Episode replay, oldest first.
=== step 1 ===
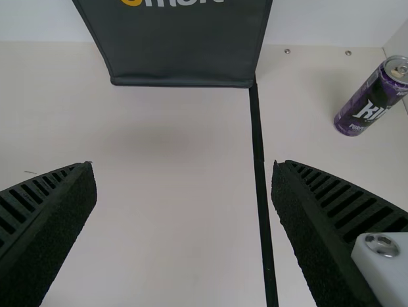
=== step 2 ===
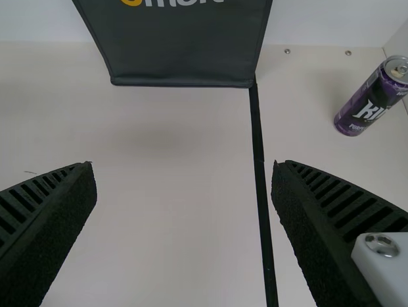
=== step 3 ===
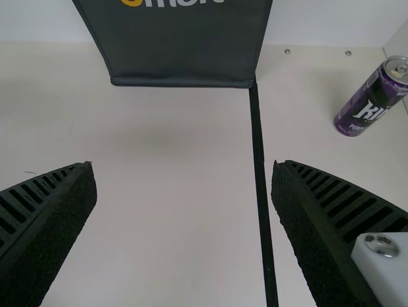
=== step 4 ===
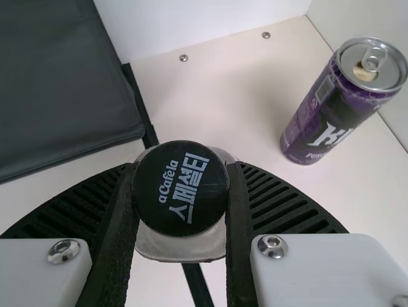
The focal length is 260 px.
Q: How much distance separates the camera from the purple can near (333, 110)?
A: Approx. 222 mm.
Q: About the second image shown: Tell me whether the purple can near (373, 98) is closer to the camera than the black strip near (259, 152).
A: Yes.
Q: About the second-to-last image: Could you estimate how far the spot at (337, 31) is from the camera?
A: Approx. 562 mm.
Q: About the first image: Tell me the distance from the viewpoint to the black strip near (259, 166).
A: Approx. 466 mm.
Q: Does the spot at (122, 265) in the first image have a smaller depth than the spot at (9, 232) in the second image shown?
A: No.
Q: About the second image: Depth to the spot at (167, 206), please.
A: Approx. 432 mm.
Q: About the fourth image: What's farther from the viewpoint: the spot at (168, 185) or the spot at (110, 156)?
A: The spot at (110, 156).
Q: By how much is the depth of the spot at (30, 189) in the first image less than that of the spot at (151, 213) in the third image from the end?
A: 339 mm.
